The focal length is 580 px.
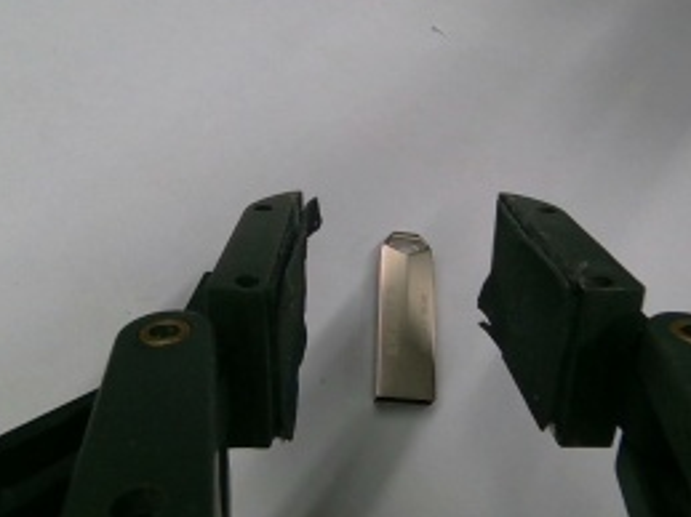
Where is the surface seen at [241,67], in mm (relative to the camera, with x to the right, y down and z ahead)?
(-28, -52, 156)

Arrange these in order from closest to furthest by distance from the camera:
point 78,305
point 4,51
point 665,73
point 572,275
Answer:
point 572,275 → point 78,305 → point 4,51 → point 665,73

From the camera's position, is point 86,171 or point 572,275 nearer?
point 572,275

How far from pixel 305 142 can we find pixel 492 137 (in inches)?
2.05

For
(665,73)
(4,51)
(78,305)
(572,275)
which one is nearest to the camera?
(572,275)

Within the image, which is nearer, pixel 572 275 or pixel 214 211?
pixel 572 275

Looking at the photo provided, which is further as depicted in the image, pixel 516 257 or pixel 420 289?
pixel 420 289

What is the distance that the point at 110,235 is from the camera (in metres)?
0.129

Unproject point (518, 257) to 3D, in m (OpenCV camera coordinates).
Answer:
(0.027, 0.000, 0.091)

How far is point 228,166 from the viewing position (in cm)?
14.1

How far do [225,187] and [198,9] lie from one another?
2.43 inches

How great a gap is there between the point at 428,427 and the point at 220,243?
60 millimetres

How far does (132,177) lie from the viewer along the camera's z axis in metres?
0.136

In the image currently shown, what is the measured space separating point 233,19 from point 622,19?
13.0 centimetres

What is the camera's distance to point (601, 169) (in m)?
0.159

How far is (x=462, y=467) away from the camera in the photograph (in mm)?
116

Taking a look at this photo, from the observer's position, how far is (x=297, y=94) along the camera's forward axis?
0.508 feet

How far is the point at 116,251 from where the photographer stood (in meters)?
0.127

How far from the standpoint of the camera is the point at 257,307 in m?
0.071

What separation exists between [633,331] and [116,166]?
0.377 ft

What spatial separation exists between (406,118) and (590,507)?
0.103 meters

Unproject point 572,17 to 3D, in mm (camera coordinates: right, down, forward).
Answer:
(76, -81, 188)

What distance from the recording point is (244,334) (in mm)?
71
